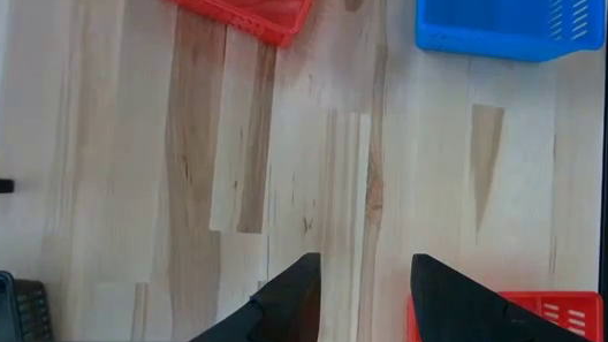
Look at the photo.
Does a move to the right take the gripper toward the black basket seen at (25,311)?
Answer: No
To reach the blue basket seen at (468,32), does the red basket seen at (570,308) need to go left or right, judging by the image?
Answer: Left
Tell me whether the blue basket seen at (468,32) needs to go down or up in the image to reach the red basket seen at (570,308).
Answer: Down
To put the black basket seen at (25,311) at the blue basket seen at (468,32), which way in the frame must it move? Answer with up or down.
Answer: Up
